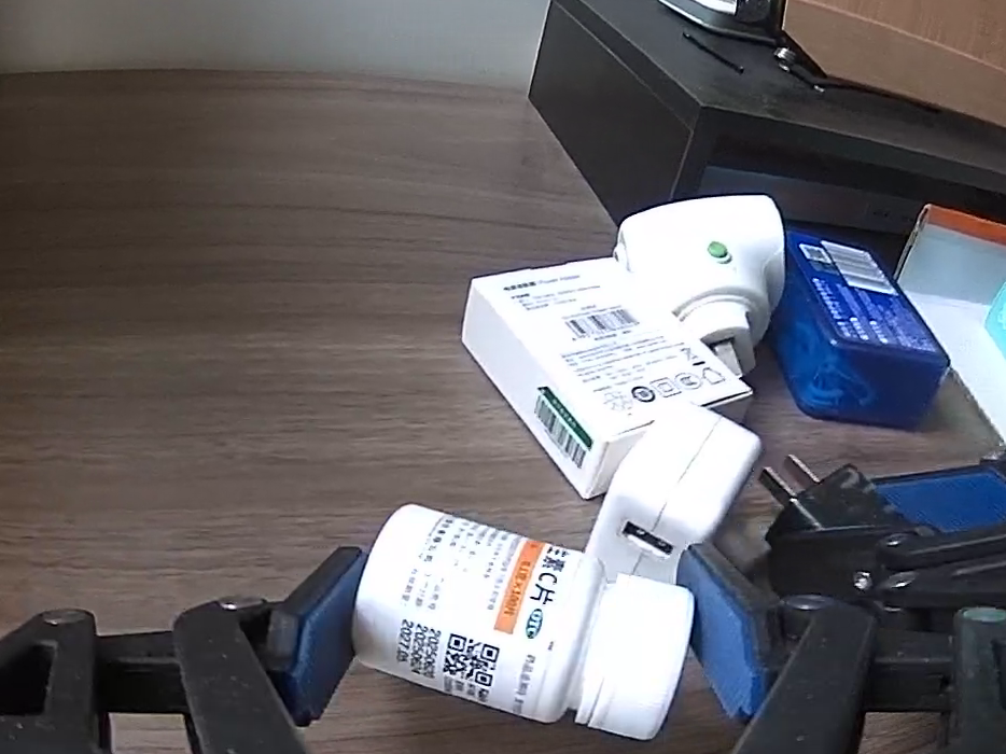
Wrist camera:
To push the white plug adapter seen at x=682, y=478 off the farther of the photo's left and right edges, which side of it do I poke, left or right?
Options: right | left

right

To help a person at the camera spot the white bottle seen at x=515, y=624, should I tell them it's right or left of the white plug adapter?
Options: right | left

left

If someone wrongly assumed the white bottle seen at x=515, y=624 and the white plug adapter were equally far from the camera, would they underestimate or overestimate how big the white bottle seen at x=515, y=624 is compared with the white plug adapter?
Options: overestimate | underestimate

overestimate

